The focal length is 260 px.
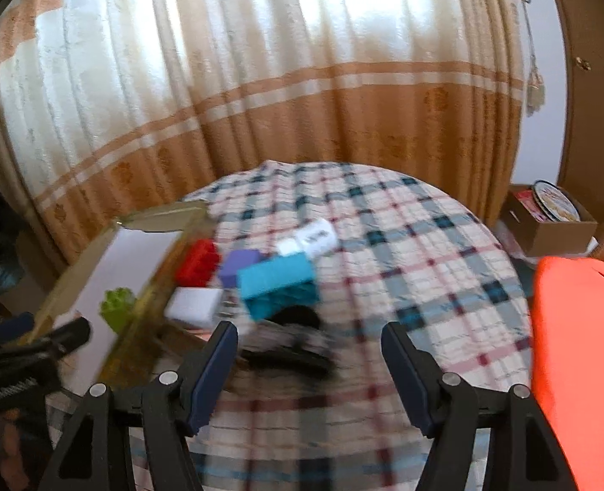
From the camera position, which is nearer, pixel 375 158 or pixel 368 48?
pixel 368 48

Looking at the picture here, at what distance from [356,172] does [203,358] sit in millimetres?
374

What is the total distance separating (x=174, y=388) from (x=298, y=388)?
0.390ft

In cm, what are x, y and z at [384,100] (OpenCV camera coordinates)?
(21.8, -39.0, 60.1)

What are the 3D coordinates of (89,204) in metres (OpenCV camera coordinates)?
(-0.728, -0.149, 0.669)

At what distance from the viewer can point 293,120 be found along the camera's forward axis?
577 mm

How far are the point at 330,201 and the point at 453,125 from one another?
539mm

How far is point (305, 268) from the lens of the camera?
8.57 inches

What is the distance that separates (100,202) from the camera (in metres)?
0.696

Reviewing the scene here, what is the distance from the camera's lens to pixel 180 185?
2.300 feet

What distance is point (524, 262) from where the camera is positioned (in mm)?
633

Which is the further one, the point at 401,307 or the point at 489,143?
the point at 489,143

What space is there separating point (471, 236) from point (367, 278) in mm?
124

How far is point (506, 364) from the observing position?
0.409ft

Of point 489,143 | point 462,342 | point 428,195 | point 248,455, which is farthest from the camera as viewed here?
point 489,143

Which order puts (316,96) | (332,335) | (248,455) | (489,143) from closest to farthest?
(248,455) < (332,335) < (316,96) < (489,143)

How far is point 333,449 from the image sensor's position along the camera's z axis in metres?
0.120

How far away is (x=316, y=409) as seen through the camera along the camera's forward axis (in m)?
0.148

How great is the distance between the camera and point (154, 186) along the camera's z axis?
0.748 metres

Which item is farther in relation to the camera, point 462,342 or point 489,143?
point 489,143

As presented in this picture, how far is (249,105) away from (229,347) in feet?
1.954

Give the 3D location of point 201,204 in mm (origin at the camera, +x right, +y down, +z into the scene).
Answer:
(-135, -56, 334)

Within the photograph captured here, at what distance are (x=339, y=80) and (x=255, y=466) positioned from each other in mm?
678
